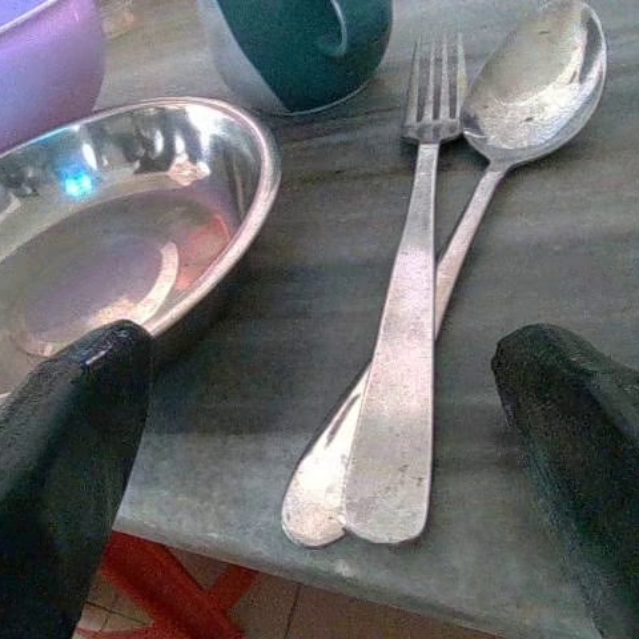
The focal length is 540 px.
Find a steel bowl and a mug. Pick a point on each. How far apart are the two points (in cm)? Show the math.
Steel bowl: pixel (124, 213), depth ~ 19.6 cm
Mug: pixel (296, 56), depth ~ 19.3 cm
Offset in the image plane ~ 8.4 cm
Depth offset = 19.6 - 19.3 = 0.3 cm
Distance = sqrt(offset in the image plane**2 + depth offset**2) = sqrt(8.4**2 + 0.3**2) = 8.4 cm
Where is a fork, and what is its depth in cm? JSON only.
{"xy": [386, 479], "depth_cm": 10.3}
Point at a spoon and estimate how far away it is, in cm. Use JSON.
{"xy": [535, 93], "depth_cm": 16.7}
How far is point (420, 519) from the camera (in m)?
0.096
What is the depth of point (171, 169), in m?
0.193
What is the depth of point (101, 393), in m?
0.077
